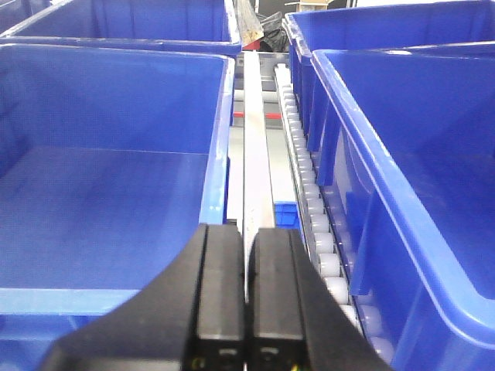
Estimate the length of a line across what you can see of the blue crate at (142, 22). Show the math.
Actual size ≈ 33.6 cm
Endpoints: (35, 16), (237, 28)
Size in the image = √((237 − 35)² + (28 − 16)²) = 202 px
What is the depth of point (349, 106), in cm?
38.8
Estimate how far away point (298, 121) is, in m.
0.725
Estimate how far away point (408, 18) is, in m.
0.816
